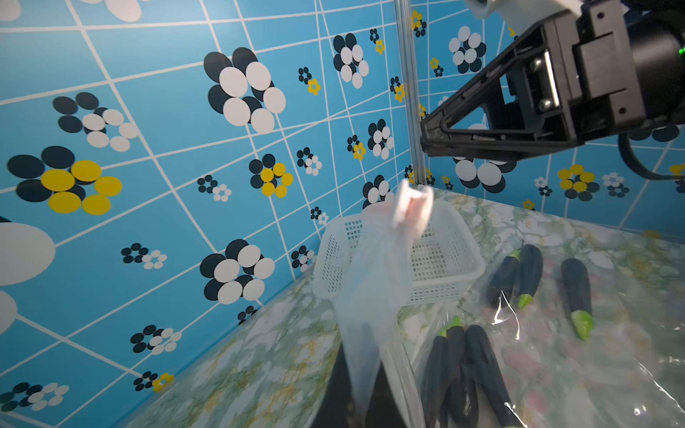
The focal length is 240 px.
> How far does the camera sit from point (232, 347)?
55cm
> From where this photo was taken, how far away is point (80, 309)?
43cm
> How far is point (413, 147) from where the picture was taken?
98cm
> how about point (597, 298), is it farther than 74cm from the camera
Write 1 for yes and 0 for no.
0
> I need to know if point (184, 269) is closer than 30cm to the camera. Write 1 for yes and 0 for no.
0
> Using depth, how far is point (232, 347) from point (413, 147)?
86cm
